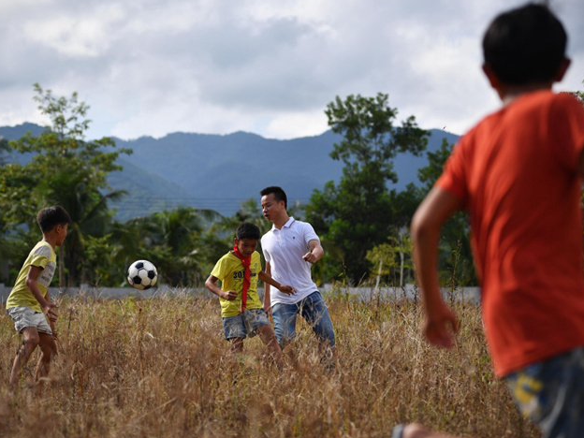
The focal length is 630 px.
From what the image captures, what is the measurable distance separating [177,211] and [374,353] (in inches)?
1403

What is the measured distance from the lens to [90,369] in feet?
16.8

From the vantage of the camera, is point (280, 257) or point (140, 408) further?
point (280, 257)

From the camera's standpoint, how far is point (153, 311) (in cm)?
814

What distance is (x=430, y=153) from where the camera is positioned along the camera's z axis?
4652 centimetres

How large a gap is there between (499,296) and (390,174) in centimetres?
4645

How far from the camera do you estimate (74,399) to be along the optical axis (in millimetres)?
4380

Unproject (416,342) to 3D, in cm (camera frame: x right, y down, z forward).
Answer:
(109, 108, 560)

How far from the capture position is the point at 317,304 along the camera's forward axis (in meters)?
5.99

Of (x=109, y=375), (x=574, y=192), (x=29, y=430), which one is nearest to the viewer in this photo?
(x=574, y=192)

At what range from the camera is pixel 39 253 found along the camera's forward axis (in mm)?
5322

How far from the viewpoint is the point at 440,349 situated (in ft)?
18.1

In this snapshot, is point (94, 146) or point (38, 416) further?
point (94, 146)

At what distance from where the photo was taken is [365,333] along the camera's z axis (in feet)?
21.3

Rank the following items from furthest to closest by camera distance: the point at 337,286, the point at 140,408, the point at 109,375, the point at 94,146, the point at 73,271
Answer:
1. the point at 94,146
2. the point at 73,271
3. the point at 337,286
4. the point at 109,375
5. the point at 140,408

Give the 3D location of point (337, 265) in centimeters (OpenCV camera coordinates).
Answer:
(277, 284, 3882)

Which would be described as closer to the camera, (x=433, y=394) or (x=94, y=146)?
(x=433, y=394)

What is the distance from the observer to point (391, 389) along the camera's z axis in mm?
4544

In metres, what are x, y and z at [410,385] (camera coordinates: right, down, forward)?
(0.87, 1.22, 4.69)

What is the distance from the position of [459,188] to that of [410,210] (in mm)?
44811

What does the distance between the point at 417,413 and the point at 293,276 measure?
2318 millimetres

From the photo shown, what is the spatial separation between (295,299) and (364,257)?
38.0 meters

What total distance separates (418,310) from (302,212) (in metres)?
43.3
